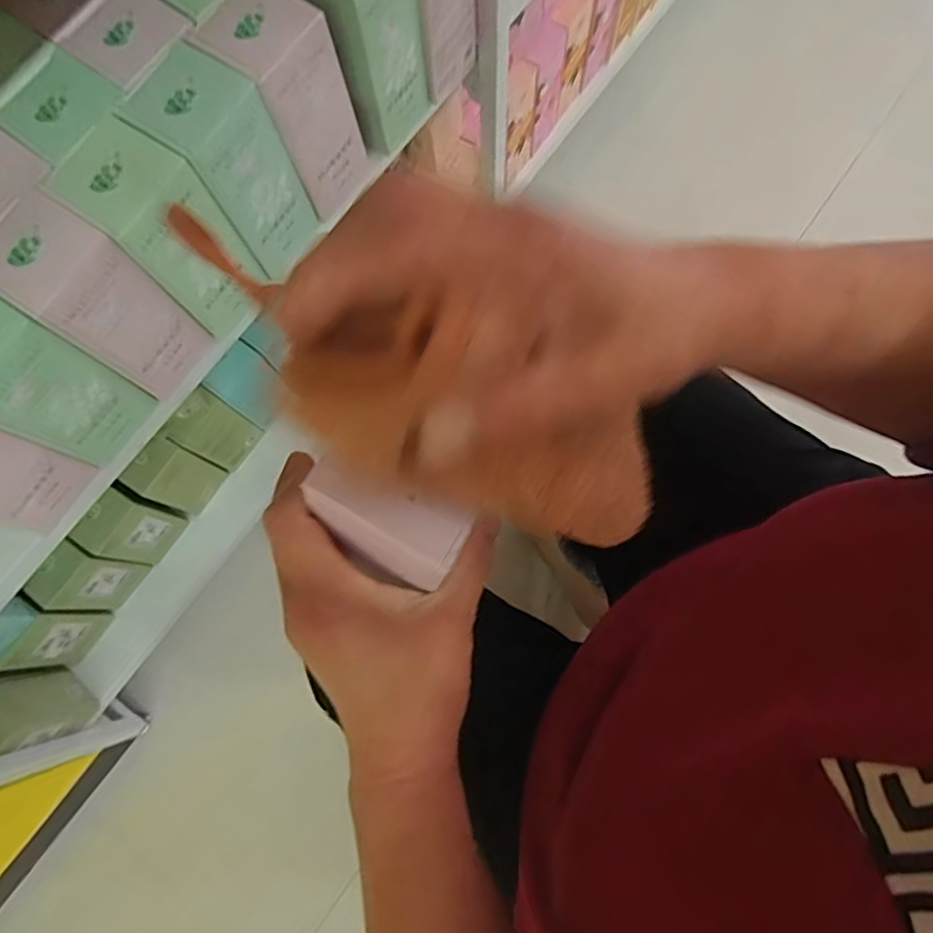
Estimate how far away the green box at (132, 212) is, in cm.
42.0
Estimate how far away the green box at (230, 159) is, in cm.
43.5
